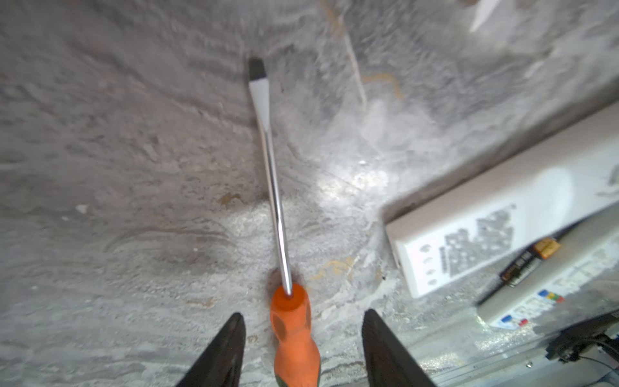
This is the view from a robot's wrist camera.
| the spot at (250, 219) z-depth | 3.8 inches |
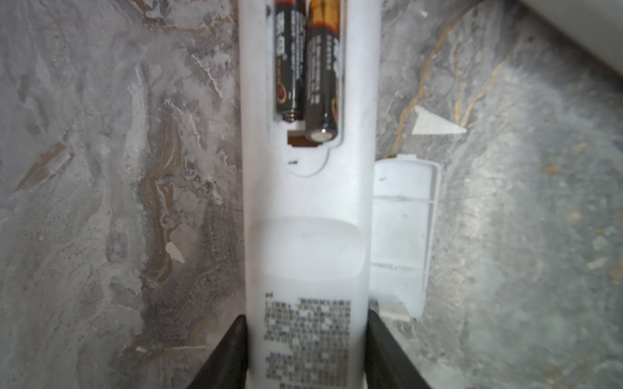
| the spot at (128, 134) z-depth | 4.4 inches |
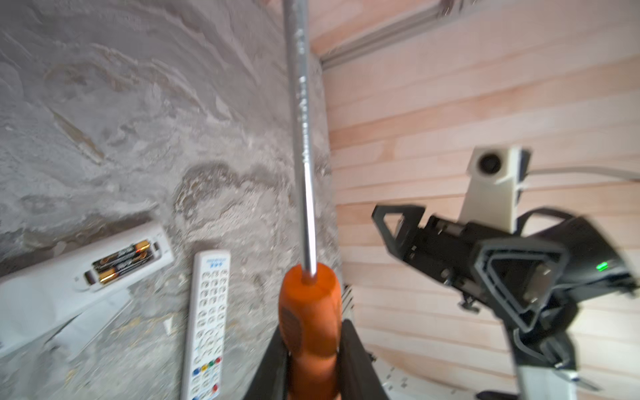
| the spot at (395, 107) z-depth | 26.8 inches |
